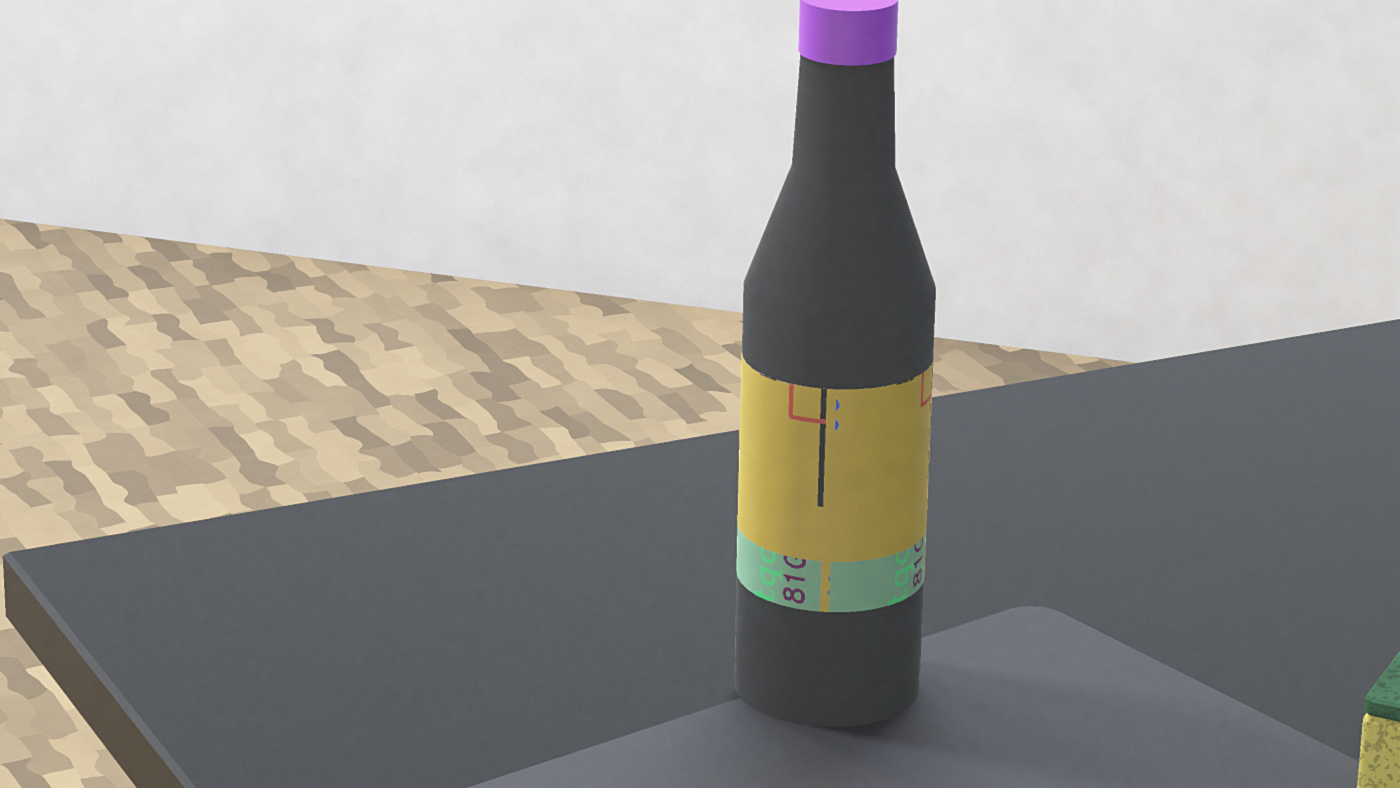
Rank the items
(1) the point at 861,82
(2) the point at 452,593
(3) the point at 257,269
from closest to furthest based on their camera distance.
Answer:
(1) the point at 861,82 < (2) the point at 452,593 < (3) the point at 257,269

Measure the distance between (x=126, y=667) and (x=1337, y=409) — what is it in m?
0.496

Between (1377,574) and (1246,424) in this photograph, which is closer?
(1377,574)

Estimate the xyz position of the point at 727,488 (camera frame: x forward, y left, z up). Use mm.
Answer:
(1467, -10, -34)

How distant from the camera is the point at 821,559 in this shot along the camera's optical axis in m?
1.260

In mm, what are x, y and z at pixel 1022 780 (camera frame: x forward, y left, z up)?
(1249, -100, -119)

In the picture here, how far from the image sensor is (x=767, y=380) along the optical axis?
4.095ft

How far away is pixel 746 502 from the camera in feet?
4.175

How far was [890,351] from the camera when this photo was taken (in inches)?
48.76

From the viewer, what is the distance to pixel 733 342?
395.6 cm

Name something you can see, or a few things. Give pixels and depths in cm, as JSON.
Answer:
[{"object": "bottle", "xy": [836, 400], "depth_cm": 124.0}]

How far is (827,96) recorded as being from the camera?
1.221 meters

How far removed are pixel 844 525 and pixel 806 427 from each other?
0.034m

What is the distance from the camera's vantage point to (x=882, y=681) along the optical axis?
50.43 inches

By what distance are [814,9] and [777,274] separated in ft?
0.273

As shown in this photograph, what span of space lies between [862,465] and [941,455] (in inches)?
9.98

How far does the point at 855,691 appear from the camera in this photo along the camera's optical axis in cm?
127.8

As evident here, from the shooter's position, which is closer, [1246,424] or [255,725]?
[255,725]
